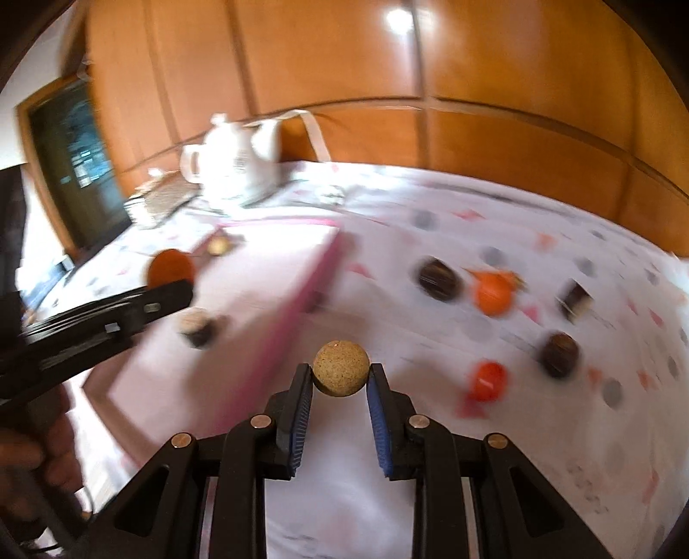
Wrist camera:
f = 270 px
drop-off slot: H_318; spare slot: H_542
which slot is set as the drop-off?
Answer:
the drop-off slot is H_318.
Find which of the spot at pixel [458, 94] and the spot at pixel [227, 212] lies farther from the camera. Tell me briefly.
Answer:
The spot at pixel [227, 212] lies farther out.
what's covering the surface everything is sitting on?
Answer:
it's a white cloth or sheet printed with small grey and reddish shapes.
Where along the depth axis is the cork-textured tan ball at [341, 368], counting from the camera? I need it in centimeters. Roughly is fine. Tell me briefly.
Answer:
The camera is 11 cm from the cork-textured tan ball at [341, 368].
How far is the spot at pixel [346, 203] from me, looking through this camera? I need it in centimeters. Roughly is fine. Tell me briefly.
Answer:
That's 40 cm.
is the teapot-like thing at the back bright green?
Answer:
no, it's white
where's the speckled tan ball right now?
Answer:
between the gripper's two black fingers
